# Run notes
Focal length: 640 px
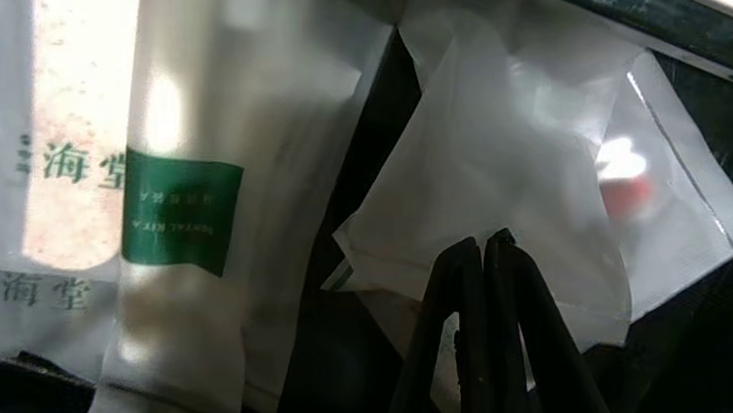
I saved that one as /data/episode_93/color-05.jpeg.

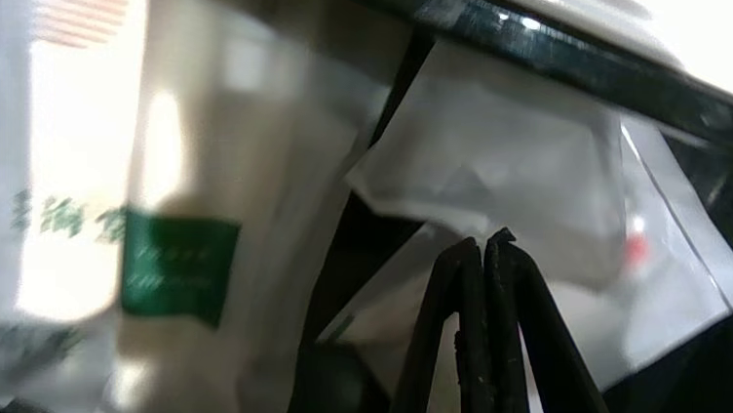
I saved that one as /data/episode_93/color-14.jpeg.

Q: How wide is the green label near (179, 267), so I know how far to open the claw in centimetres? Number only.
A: 2.4
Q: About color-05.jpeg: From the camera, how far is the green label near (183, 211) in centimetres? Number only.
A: 15.0
